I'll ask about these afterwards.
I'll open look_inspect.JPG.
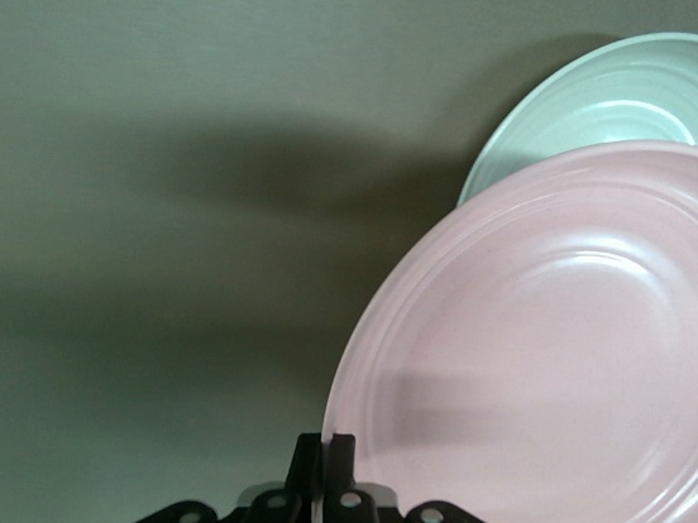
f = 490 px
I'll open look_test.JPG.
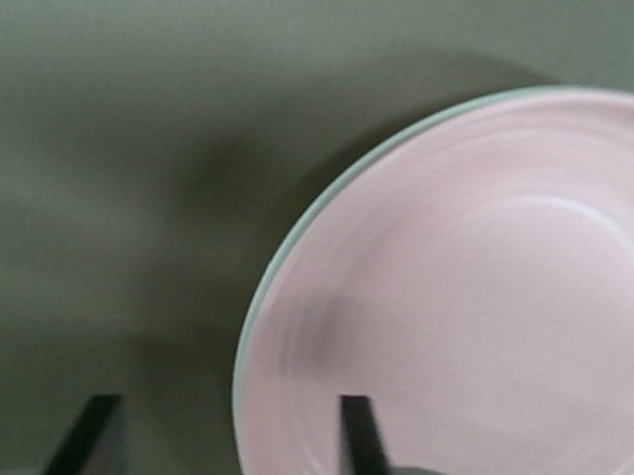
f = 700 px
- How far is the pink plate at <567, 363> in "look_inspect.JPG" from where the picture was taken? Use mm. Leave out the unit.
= 172
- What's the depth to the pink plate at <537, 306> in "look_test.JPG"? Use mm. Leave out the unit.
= 260
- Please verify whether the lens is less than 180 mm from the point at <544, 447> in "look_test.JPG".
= No
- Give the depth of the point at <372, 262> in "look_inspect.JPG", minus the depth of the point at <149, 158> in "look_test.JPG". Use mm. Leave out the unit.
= 40
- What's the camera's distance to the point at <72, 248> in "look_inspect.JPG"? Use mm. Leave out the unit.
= 232
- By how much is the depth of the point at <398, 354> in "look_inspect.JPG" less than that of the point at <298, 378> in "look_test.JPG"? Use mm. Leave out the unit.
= 85
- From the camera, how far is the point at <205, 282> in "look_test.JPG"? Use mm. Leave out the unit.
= 237
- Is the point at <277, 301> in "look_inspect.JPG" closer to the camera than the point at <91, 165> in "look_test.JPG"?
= No
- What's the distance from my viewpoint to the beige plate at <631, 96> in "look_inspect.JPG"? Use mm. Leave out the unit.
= 240
